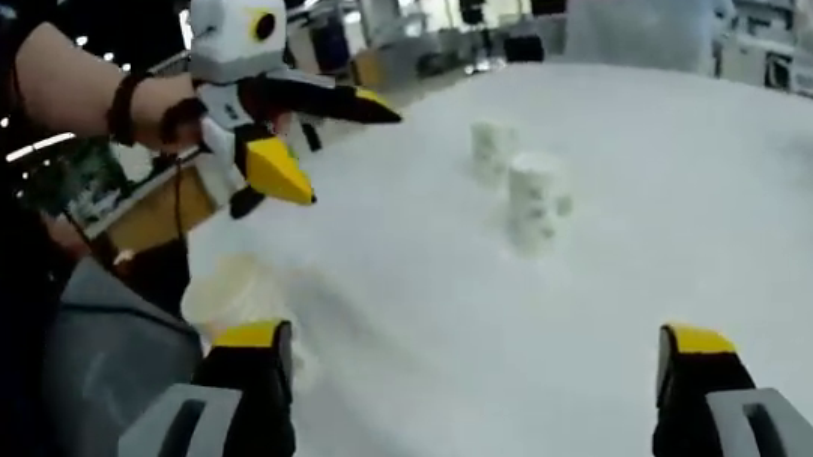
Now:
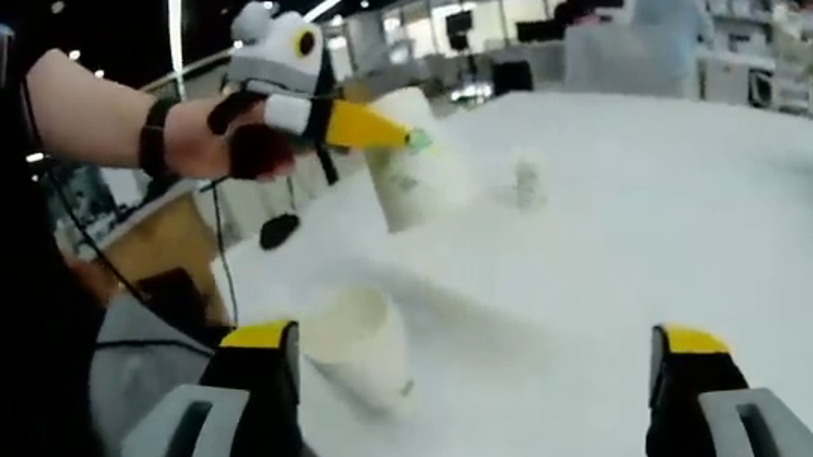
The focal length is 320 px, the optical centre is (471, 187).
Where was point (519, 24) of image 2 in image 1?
out of view
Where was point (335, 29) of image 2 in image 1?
[350, 3]
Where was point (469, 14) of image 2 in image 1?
out of view
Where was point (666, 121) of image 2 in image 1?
[668, 93]
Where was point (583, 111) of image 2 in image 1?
[580, 81]
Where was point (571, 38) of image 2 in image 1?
[573, 7]
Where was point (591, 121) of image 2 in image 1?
[585, 90]
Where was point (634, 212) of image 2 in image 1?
[609, 189]
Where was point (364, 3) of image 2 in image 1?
out of view
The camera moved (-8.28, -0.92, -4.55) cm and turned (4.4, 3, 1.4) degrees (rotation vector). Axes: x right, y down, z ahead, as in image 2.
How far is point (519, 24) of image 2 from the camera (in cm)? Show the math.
Same point in image 1: out of view, so can't triangulate
Depth by eye ≈ 467.0 cm
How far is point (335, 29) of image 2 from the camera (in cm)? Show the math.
Same point in image 1: (350, 3)
Lens distortion: too large to triangulate
Depth by eye ≈ 488.0 cm
